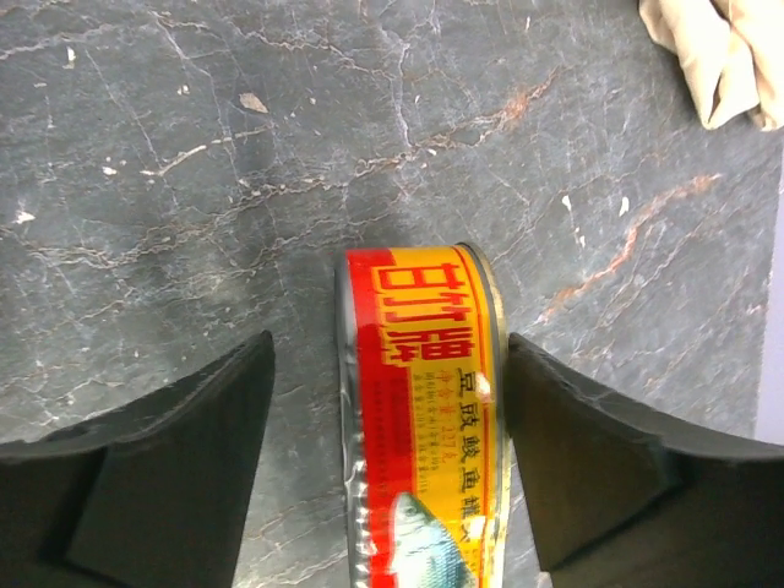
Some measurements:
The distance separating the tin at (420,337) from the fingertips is 3.2cm.
